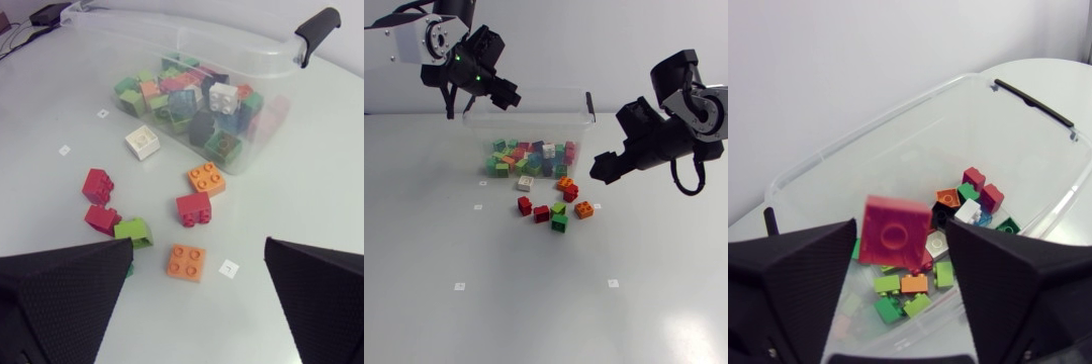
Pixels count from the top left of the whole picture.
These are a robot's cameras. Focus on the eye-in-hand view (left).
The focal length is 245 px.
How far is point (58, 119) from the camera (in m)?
0.358
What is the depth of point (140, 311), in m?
0.211
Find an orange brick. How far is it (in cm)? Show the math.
Position in the image: (185, 263)
Edge pixels: (169, 260), (203, 266)
Span in pixels = √((203 − 169)² + (266 − 260)²) = 35 px
Physical span ≈ 3.2 cm
Depth = focal length × physical span ÷ span in pixels = 245 × 3.2 ÷ 35 = 22.4 cm
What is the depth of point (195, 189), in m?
0.266
